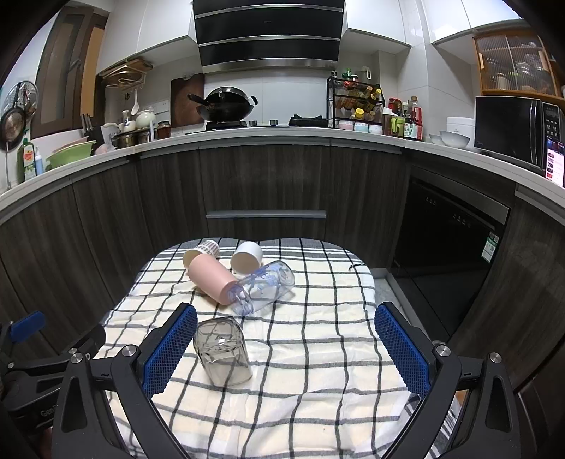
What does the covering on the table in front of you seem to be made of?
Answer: It seems to be made of fabric.
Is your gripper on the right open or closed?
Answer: It looks open.
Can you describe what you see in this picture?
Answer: I see several cups, some of them lying on their sides, on a table covered with a checked cloth, in a kitchen with dark cabinets, a cluttered counter and robot grippers in the foreground.
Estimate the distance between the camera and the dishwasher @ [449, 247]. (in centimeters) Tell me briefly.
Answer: It's 63.6 cm away.
